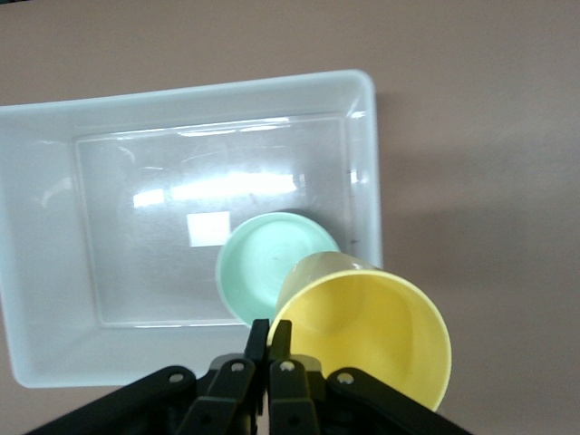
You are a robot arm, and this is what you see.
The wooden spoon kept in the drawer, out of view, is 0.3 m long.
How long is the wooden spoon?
0.3 m

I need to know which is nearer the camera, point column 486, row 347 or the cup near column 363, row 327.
cup near column 363, row 327

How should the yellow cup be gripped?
Grip it gently by its rim or side so that it doesn't slip or get squashed.

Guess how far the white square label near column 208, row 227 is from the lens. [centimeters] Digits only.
37.7

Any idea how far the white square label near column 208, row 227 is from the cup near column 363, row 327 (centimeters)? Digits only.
21.5

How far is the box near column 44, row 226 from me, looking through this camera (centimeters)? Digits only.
34.3

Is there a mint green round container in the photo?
Yes, there is a mint green round container.

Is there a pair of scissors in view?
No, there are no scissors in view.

